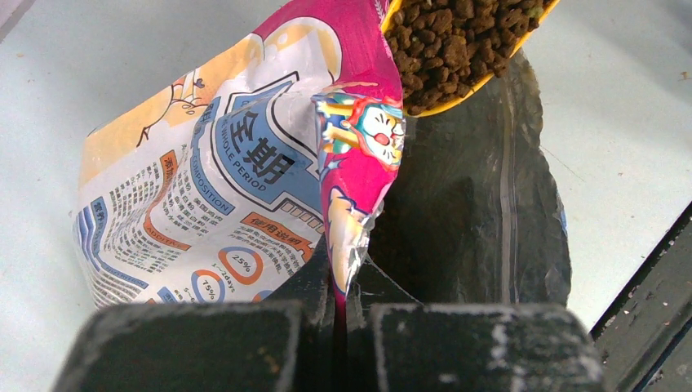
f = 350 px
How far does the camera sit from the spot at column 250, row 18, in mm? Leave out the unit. 390
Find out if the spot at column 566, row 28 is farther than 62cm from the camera No.
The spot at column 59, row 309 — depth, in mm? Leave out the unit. 382
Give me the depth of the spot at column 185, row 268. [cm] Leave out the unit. 19.3
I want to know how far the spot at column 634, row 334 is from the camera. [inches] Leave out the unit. 13.7
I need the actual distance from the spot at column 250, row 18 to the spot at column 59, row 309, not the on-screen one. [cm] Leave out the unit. 38.4
